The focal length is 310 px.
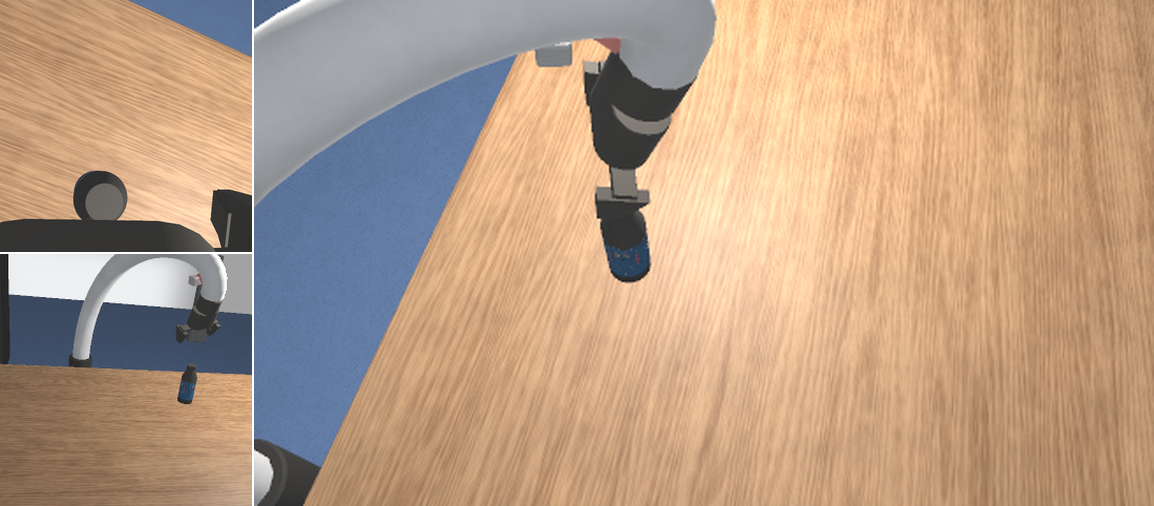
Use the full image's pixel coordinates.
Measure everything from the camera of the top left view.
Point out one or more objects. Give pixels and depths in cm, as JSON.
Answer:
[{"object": "bottle", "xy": [99, 196], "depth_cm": 24.1}]

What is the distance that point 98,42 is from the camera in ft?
1.29

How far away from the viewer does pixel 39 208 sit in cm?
35.4

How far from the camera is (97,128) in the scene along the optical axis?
0.38 metres

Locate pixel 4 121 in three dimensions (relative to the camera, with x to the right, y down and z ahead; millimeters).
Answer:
(-142, -5, 361)

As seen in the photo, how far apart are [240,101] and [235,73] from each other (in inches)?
1.58

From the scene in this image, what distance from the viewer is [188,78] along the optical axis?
40.7 cm

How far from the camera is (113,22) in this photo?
40.1cm

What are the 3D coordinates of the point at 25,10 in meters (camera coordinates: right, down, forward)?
(-0.126, -0.144, 0.384)

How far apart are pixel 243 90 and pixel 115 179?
241 millimetres

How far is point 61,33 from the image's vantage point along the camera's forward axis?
0.39m

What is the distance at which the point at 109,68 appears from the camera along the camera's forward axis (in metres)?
0.39

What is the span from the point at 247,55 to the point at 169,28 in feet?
0.38

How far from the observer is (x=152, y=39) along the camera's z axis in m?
0.41
